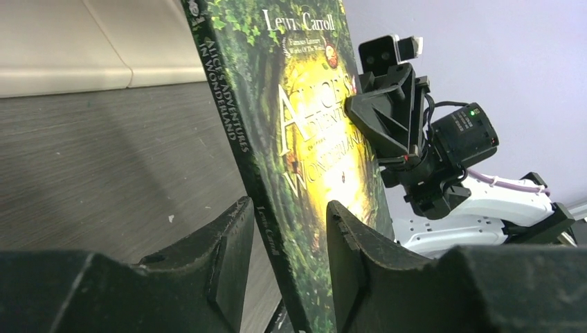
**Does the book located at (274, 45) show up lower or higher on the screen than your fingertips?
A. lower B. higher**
B

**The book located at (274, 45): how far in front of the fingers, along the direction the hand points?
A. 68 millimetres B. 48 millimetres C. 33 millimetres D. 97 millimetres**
A

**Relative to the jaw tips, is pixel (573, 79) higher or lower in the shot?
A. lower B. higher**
B

